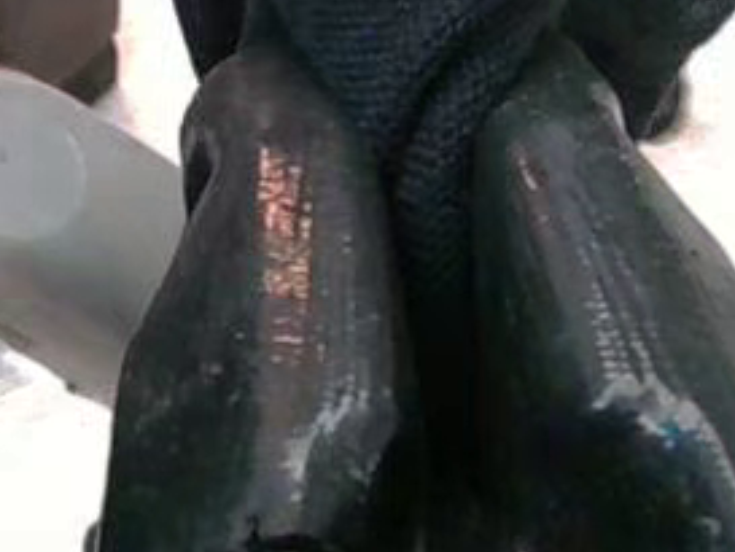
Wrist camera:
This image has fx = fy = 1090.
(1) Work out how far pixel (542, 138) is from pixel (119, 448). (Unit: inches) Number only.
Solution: 1.3
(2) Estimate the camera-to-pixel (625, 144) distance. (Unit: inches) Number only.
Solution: 2.8
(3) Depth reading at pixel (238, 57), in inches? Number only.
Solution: 3.0
